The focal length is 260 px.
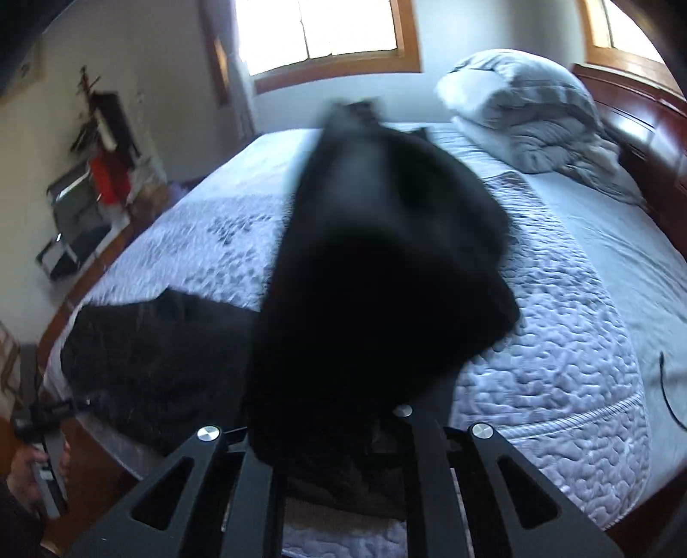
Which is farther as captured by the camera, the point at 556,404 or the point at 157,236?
the point at 157,236

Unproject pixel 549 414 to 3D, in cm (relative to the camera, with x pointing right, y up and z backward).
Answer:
(22.9, -13.6, -20.2)

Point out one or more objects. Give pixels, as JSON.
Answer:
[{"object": "wooden headboard", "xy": [644, 142]}]

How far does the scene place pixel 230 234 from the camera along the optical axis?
0.59 meters

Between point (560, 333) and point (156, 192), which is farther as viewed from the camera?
point (156, 192)

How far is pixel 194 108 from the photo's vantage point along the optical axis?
5.371ft

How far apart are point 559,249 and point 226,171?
1.25 metres

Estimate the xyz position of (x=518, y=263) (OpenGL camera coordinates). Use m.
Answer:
(0.295, 0.049, -0.371)

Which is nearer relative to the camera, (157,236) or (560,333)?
(560,333)

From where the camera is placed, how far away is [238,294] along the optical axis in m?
0.42

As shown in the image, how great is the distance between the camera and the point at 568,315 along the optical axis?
276 mm

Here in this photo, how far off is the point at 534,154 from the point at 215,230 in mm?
1005

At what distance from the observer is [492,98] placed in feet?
1.91

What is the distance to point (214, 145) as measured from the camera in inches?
75.28

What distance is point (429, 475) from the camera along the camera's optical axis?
0.05m

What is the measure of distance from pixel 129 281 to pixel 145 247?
183 millimetres

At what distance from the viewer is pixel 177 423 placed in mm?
239

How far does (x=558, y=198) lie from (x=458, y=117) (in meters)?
0.70
